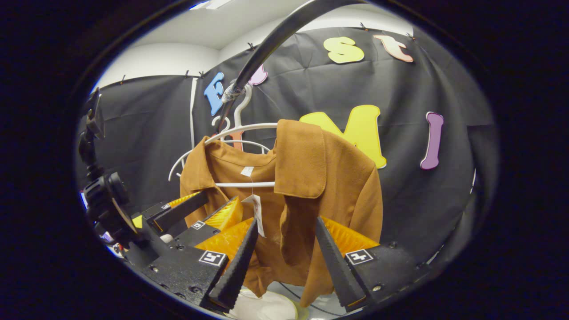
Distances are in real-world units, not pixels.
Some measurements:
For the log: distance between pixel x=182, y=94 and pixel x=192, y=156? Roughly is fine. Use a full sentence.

distance from pixel x=182, y=94 to pixel x=192, y=156 is roughly 1.08 meters

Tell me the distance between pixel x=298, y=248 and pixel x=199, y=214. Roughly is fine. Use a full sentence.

Taking depth into account, pixel x=298, y=248 and pixel x=199, y=214 are 0.21 meters apart.

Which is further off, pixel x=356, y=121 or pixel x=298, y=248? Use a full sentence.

Comparing pixel x=298, y=248 and pixel x=356, y=121, the more distant object is pixel x=356, y=121.

